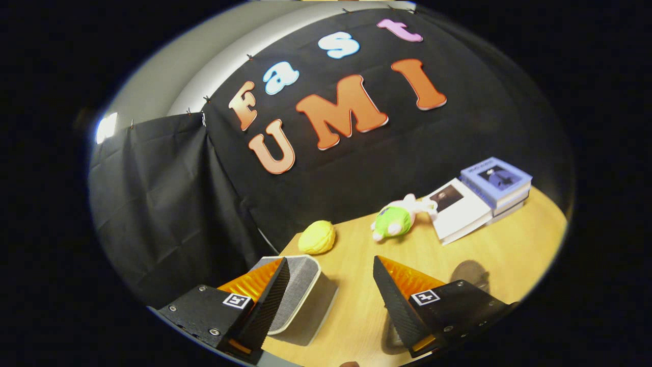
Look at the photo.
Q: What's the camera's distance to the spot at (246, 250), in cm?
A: That's 100.3 cm.
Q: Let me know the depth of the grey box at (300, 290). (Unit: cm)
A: Maybe 28.6 cm.
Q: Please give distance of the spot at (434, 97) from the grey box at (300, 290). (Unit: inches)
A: approx 35.7 in
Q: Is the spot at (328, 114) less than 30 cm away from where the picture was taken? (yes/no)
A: no
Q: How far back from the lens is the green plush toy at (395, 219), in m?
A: Around 0.455 m.
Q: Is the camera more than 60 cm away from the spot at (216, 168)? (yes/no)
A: yes
